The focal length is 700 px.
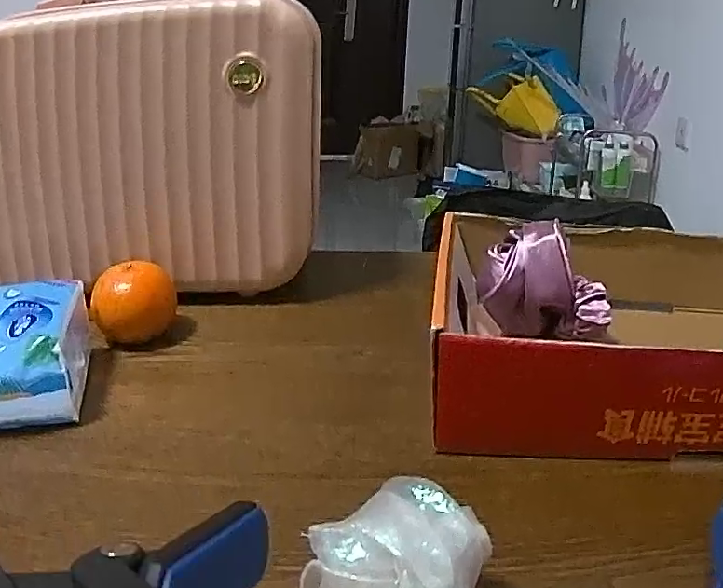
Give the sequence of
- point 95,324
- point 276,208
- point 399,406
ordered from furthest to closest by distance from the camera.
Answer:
point 276,208, point 95,324, point 399,406

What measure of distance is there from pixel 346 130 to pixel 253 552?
4.898 metres

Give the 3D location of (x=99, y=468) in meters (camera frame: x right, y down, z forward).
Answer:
(-0.146, 0.091, 0.354)

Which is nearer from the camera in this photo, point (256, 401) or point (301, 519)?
point (301, 519)

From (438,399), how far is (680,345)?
24.3 cm

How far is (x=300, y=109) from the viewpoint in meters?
0.506

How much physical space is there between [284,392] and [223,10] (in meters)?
0.272

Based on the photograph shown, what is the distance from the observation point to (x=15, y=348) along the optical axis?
372 mm

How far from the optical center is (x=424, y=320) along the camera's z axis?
1.724 ft

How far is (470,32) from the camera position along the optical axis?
289.0cm

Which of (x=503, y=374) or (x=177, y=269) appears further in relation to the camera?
(x=177, y=269)

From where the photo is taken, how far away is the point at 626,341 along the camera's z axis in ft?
1.611

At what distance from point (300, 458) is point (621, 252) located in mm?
320

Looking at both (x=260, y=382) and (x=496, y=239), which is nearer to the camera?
(x=260, y=382)

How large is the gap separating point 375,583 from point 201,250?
362 millimetres

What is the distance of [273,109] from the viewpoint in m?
0.495

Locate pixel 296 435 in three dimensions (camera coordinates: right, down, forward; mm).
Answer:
(-37, 78, 384)

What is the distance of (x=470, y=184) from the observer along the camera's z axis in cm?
296.7

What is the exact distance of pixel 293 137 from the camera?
1.668 ft

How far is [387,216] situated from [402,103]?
1.557 meters

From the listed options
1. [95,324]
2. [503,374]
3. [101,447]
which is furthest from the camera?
[95,324]

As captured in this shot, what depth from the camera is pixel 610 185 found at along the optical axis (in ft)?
6.384

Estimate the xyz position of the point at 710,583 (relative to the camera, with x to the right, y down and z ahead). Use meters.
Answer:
(0.150, 0.128, 0.259)
